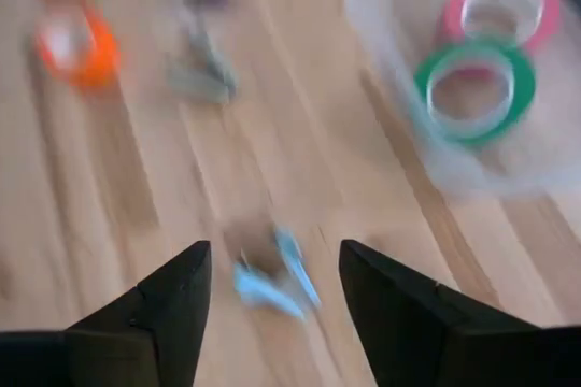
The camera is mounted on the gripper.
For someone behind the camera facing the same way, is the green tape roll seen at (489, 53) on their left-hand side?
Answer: No.
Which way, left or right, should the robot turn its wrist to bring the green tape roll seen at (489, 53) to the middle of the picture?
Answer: Right.
